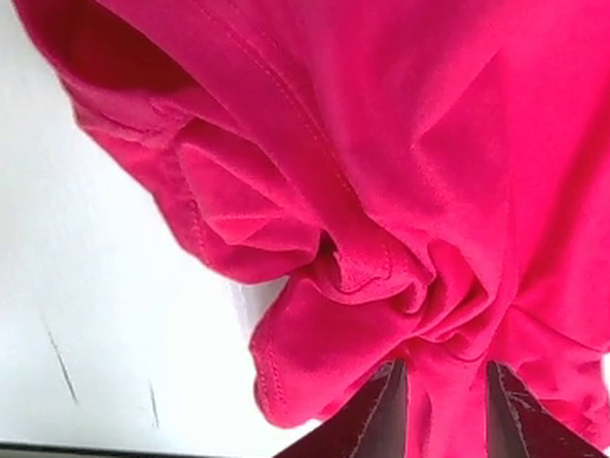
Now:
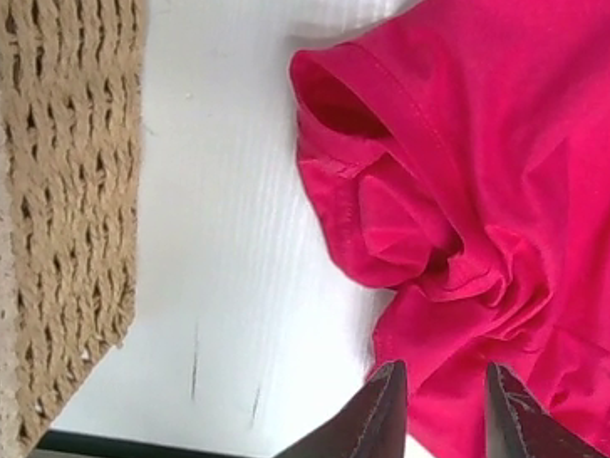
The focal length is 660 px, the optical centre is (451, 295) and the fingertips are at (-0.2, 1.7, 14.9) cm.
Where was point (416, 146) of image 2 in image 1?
[241, 99]
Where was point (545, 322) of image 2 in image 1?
[488, 324]
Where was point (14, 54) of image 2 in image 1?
out of view
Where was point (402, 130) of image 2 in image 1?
[213, 73]
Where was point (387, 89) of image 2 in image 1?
[175, 4]
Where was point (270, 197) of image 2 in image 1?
[84, 160]
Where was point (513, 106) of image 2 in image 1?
[389, 18]
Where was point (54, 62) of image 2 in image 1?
out of view
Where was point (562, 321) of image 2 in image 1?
[517, 301]
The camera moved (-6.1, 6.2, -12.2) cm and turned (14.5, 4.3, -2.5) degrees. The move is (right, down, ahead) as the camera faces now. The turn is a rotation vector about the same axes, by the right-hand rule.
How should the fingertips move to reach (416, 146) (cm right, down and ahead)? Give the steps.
Same point in image 1: (241, 99)
Lens distortion: small
With the camera's turn undone = (241, 99) rotated by (-14.5, -4.3, 2.5) degrees = (200, 259)
Disparity in x = 200 − 416 = -216 px
Pixels from centre = 200 − 451 = -251 px
Depth = (focal length × move right − pixels from centre × move ahead) ÷ disparity = (660 × (-6.1) − (-251) × (-12.2)) ÷ (-216) = (-4026 − 3062.2) ÷ (-216) = -7088.2 ÷ (-216) = 32.8 cm
Right of the camera = (x − centre x) × depth ÷ focal length = (416 − 451) × 32.8 ÷ 660 = -1.7 cm
Down from the camera = (y − centre y) × depth ÷ focal length = (146 − 295) × 32.8 ÷ 660 = -7.4 cm
Offset = (right, down, depth) − fingertips = (-1.7, -7.4, 32.8) − (-0.2, 1.7, 14.9) = (-1.5, -9.1, 17.9) cm
Between the fingers? no
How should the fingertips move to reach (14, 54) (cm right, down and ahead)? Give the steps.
Same point in image 1: out of view, so can't triangulate
Depth ≈ 22.2 cm
Right of the camera ≈ -14.9 cm
Down from the camera ≈ -8.2 cm
Offset = (right, down, depth) − fingertips = (-14.9, -8.2, 22.2) − (-0.2, 1.7, 14.9) = (-14.7, -9.9, 7.3) cm
Between the fingers? no
